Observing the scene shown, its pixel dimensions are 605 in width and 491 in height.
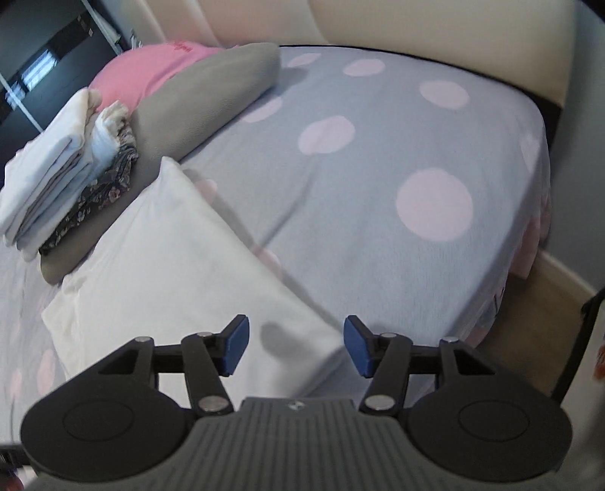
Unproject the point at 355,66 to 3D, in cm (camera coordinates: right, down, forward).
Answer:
(9.5, -31.7, 39.4)

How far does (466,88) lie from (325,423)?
1.392 ft

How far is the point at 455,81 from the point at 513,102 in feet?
0.30

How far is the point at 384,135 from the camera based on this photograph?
278 millimetres

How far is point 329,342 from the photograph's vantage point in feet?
0.53

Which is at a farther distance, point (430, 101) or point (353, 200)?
point (430, 101)

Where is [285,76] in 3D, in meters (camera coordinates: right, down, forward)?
(-0.024, -0.325, 0.440)

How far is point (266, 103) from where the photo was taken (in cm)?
39.8

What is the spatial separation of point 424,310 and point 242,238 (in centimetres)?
17.0

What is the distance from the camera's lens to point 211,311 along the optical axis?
0.640 feet

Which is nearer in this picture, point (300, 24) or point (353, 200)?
point (353, 200)

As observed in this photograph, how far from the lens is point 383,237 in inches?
8.52

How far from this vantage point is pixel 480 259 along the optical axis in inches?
7.57

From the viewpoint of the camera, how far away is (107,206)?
0.34 m

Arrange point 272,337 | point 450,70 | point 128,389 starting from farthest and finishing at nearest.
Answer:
1. point 450,70
2. point 272,337
3. point 128,389

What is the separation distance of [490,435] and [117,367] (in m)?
0.10

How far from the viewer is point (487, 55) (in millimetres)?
270

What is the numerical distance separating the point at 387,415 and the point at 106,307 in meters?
0.29

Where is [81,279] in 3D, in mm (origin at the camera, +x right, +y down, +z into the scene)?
(-281, 32, 286)

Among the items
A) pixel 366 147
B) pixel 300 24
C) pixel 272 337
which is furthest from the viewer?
pixel 300 24

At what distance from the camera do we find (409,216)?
21.9cm

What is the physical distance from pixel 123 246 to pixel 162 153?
14.9cm

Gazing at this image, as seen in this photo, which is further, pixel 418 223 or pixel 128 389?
pixel 418 223
